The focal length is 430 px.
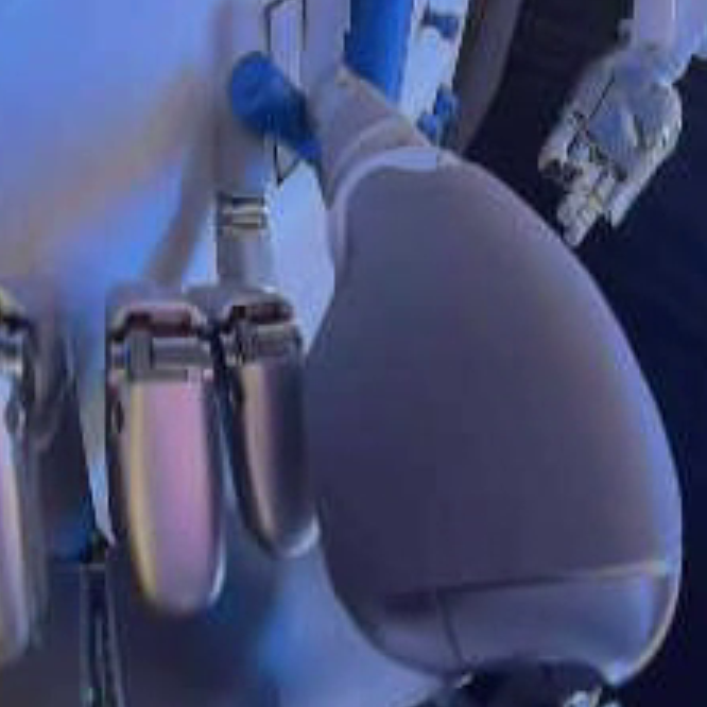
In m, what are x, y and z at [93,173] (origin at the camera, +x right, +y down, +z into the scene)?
(-0.063, -0.033, 0.088)

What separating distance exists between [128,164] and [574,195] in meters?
0.385

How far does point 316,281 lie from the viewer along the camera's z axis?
251 millimetres

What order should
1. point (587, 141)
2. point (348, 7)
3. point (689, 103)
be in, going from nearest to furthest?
point (348, 7) < point (587, 141) < point (689, 103)

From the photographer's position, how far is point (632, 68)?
0.305 meters

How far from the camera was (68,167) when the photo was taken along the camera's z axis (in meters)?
0.080

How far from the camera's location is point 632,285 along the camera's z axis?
0.989 meters

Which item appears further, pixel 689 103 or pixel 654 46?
pixel 689 103

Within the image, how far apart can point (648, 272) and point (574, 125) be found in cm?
86.8

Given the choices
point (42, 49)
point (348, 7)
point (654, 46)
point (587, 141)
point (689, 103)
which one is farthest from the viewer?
point (689, 103)

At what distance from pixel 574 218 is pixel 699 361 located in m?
0.893

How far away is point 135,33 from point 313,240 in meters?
0.145

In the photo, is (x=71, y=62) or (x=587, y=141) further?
(x=587, y=141)

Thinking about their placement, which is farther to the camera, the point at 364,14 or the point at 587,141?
the point at 587,141

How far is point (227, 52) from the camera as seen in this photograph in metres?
0.106

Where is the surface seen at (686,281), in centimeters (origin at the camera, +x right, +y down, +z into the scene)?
(93.5, -11.2, 99.7)

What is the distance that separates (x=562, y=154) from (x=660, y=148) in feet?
0.309

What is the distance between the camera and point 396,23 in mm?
125

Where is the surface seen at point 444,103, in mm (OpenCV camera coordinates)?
(72, -150, 299)

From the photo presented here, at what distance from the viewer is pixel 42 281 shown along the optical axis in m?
0.087

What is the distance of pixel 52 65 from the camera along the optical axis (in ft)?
0.213

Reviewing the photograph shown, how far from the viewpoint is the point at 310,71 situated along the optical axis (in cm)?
12.4

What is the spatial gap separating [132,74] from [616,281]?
3.837 feet
